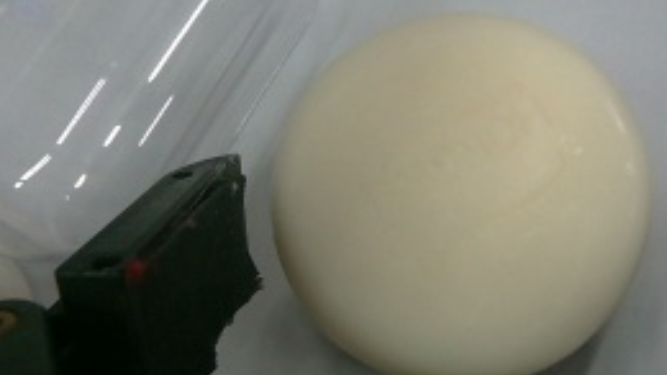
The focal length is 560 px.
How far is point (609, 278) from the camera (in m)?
0.087
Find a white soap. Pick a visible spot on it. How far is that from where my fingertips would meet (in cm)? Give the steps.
Where the fingertips would meet: at (458, 209), depth ≈ 11.4 cm
White soap: at (460, 170), depth ≈ 9.0 cm
Forward = object depth - fingertip depth = 9.0 - 11.4 = -2.4 cm
Right of the fingertips ≈ -0.2 cm
Down from the fingertips ≈ -0.8 cm
Straight-line distance = √(forward² + right² + down²) = √((-2.4)² + (-0.2)² + (-0.8)²) = 2.5 cm
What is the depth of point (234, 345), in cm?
11.9
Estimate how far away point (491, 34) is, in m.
0.097
